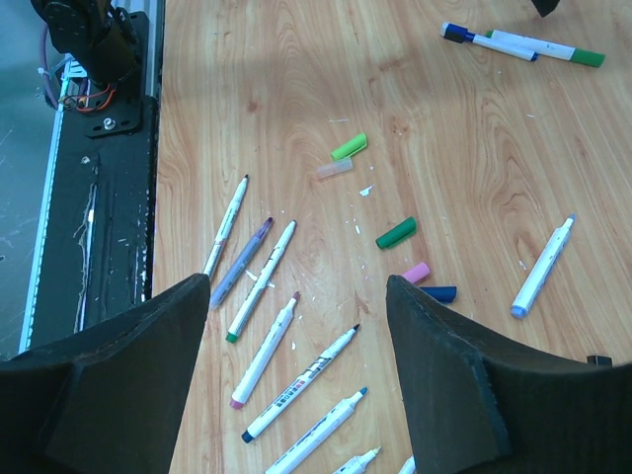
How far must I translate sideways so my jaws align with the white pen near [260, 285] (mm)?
left 43
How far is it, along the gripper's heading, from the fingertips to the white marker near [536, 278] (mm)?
103
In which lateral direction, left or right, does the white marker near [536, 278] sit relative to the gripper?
right
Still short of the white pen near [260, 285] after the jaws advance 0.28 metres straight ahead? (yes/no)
No.
